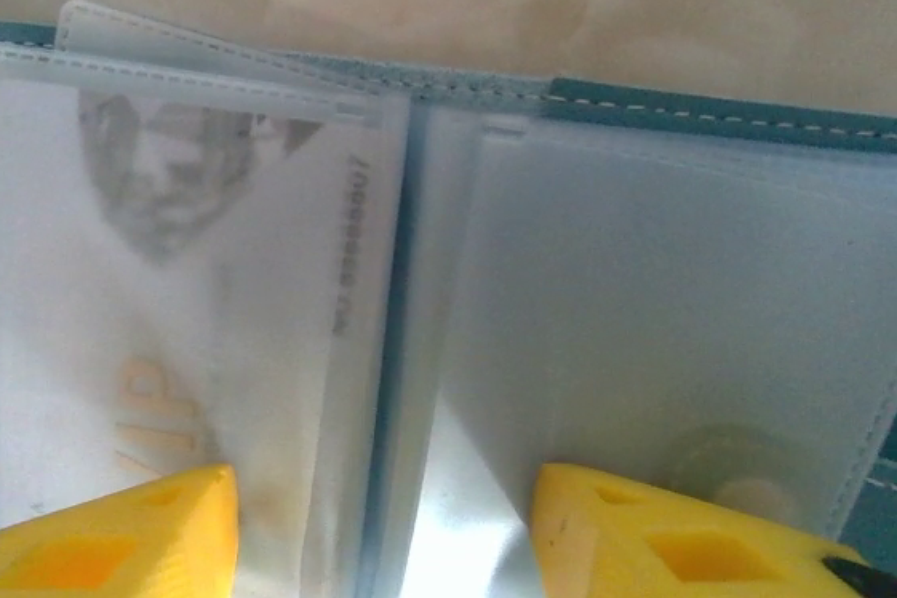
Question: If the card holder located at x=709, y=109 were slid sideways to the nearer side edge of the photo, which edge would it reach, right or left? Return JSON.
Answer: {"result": "right"}

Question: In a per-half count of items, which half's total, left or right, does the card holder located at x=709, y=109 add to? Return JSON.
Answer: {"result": "right"}

